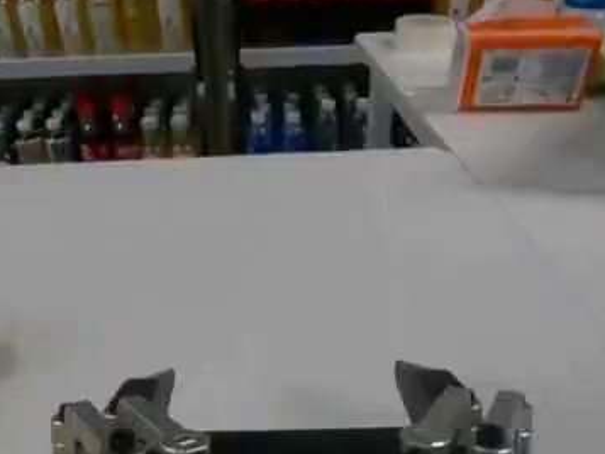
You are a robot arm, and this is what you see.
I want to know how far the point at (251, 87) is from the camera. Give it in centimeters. 144.5 cm
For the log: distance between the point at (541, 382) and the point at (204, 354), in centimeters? 18.8 cm
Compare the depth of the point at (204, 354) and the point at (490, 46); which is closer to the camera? the point at (204, 354)
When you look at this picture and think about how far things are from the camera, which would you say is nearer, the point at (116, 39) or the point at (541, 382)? the point at (541, 382)
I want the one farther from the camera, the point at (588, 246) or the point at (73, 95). the point at (73, 95)
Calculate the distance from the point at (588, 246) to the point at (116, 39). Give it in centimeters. 109.0 cm
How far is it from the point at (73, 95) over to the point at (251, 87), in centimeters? 44.7 cm
